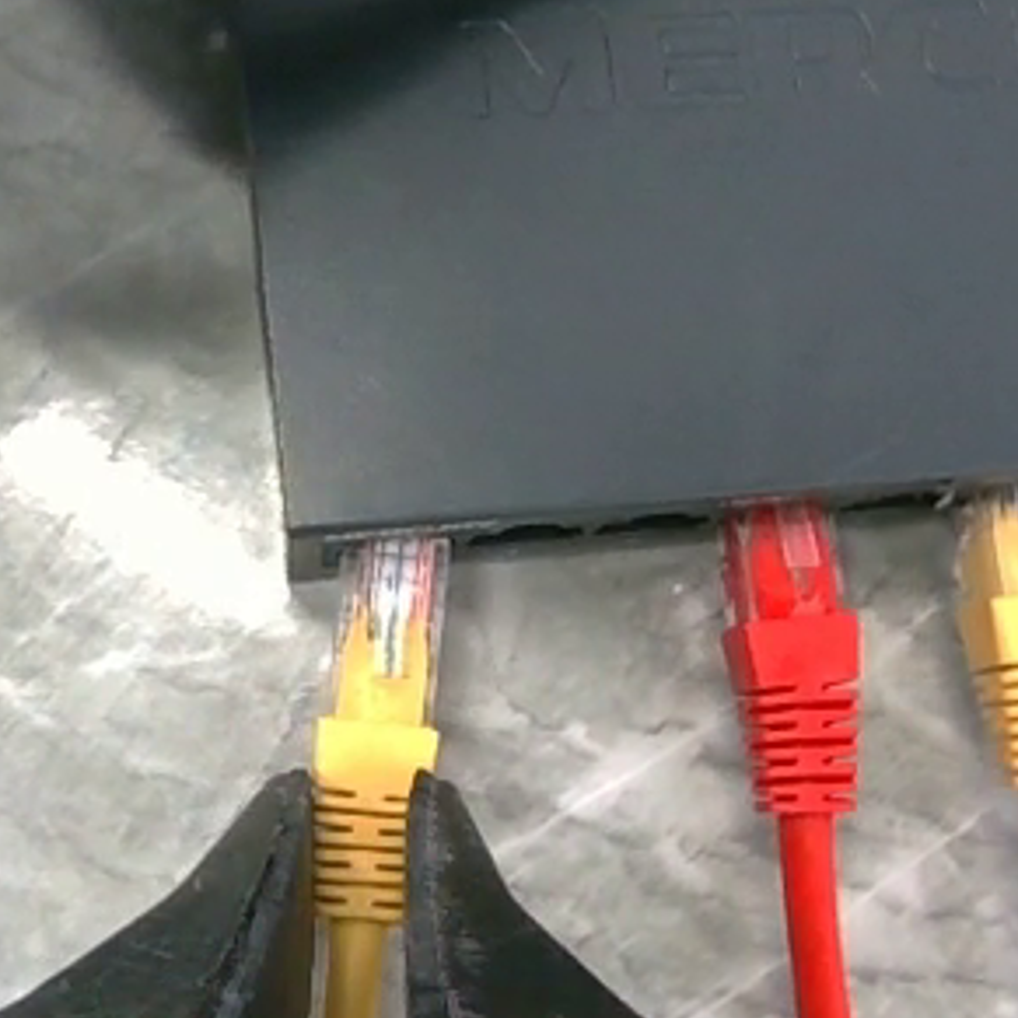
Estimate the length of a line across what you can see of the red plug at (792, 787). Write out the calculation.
Physical span ≈ 5.2 cm
Opposite edges: (792, 502), (792, 967)
Apparent span = 967 - 502 = 465 px
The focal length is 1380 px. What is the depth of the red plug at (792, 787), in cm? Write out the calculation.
Depth = focal length × physical span / apparent span = 1380 × 5.2 / 465 = 15.4 cm
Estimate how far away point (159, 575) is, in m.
0.163
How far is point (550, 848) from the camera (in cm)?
16.3
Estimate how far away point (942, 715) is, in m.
0.170
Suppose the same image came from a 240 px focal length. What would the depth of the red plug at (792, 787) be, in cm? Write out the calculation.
Depth = focal length × physical span / apparent span = 240 × 5.2 / 465 = 2.7 cm
